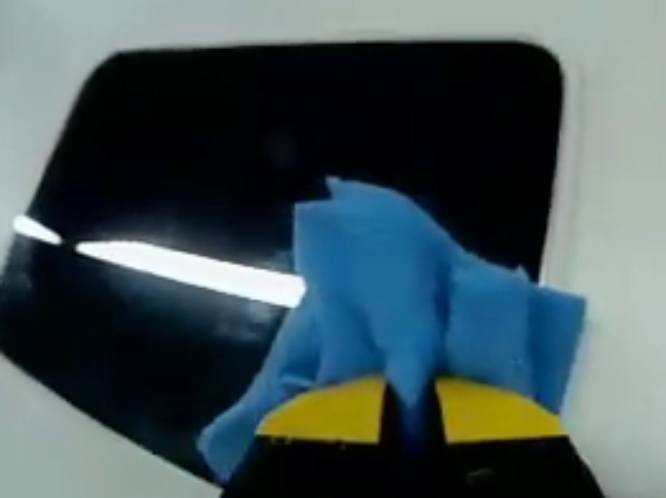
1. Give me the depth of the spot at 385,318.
12.0 centimetres.
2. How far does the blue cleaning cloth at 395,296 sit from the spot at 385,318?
0.6 centimetres.
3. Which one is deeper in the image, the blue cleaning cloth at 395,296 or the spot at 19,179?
The spot at 19,179.
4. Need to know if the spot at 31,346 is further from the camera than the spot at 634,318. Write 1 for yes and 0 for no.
1
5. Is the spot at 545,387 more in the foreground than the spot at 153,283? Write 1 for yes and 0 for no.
1
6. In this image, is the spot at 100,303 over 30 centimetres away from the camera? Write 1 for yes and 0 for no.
0
